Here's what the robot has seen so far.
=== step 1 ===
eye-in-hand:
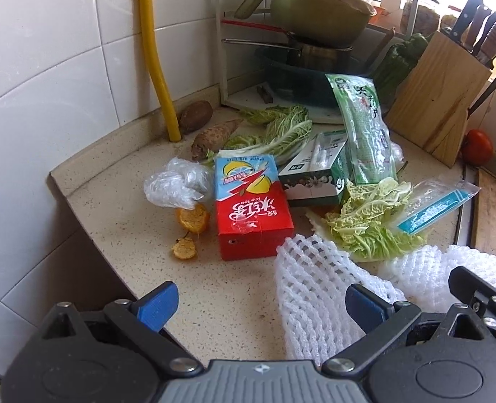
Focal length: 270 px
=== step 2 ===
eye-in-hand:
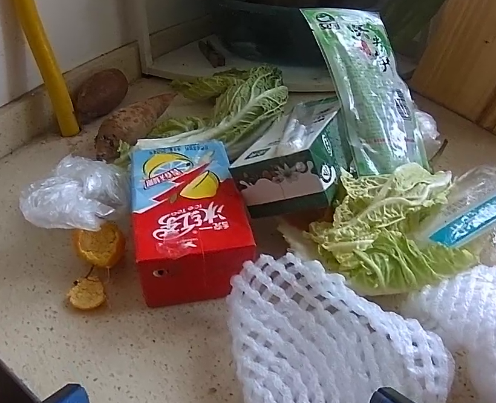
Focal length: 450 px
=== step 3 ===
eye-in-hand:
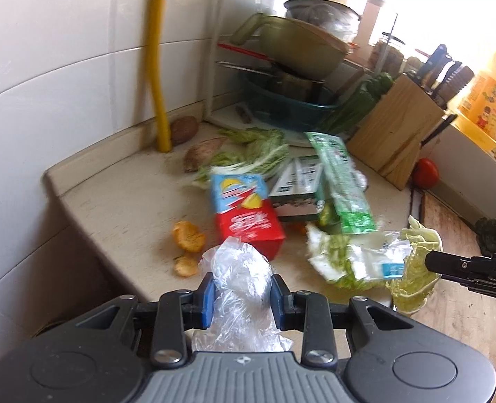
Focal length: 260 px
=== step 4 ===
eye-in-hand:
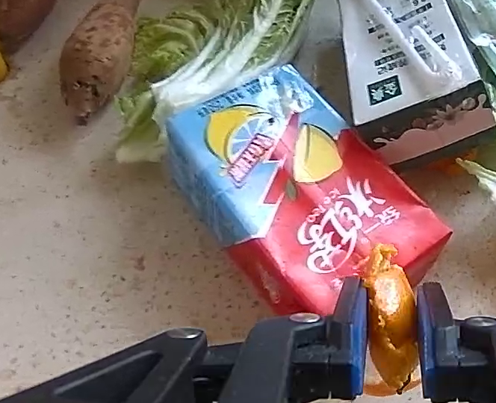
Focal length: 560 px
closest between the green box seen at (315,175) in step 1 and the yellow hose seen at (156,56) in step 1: the green box
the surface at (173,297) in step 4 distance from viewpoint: 22.5 centimetres
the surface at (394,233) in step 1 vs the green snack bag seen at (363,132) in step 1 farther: the green snack bag seen at (363,132) in step 1
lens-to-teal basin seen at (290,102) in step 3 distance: 43.6 centimetres
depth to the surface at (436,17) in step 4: 23.0 centimetres
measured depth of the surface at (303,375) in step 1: 5.2 centimetres
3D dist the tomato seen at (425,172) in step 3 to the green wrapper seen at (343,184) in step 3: 28.4 centimetres
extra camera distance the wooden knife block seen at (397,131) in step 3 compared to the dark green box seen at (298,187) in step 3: 13.3 centimetres
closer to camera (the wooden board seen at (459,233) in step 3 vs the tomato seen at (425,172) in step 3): the wooden board
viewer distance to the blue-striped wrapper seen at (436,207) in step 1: 22.7 centimetres
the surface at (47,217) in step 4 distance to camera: 24.3 centimetres
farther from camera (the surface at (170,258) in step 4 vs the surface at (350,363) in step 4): the surface at (170,258) in step 4
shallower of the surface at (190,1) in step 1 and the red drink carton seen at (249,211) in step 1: the red drink carton seen at (249,211) in step 1
